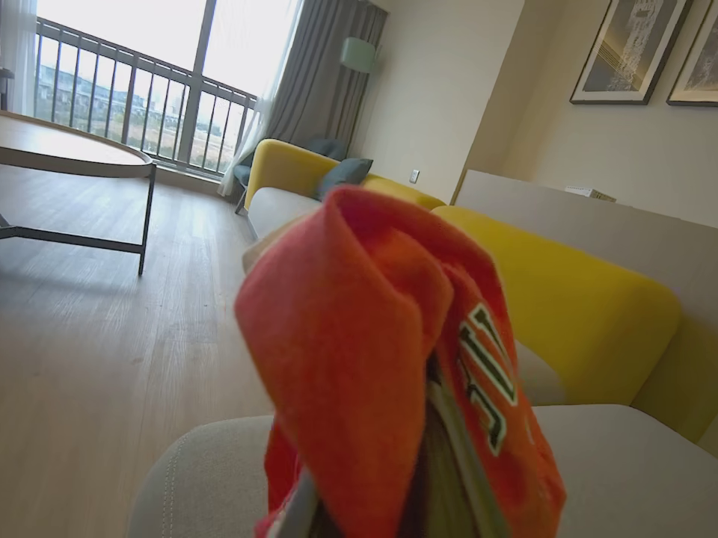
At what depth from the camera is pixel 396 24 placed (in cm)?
307.4

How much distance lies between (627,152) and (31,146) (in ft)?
6.903

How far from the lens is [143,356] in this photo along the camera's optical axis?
1.064 m

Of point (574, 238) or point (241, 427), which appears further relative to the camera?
point (574, 238)

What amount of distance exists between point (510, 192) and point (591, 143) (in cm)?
48.1

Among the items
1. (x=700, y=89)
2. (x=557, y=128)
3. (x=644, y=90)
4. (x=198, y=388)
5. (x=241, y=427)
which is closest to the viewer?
(x=241, y=427)

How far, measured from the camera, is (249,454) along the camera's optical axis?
16.24 inches

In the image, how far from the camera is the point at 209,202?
295.2cm

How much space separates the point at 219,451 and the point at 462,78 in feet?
7.662

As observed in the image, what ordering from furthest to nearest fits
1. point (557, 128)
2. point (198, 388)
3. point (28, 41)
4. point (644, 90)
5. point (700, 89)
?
1. point (28, 41)
2. point (557, 128)
3. point (644, 90)
4. point (700, 89)
5. point (198, 388)

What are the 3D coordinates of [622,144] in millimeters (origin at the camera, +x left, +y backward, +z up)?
(-1157, -1502, 549)

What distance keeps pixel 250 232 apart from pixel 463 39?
1.819 m

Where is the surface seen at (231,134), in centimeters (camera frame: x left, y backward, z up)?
(111.0, -332.6, 118.1)

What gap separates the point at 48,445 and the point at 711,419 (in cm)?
150.9

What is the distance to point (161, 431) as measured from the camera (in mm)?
849

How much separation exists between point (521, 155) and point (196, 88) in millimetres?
2629

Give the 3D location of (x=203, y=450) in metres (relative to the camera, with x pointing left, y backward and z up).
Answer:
(0.169, -0.417, -0.199)

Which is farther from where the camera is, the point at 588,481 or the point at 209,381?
the point at 209,381

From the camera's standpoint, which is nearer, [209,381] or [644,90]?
[209,381]

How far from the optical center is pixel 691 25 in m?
1.312

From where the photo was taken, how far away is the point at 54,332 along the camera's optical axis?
3.461ft

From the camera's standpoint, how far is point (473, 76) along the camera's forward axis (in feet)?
6.782

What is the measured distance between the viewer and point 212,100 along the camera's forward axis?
3170mm
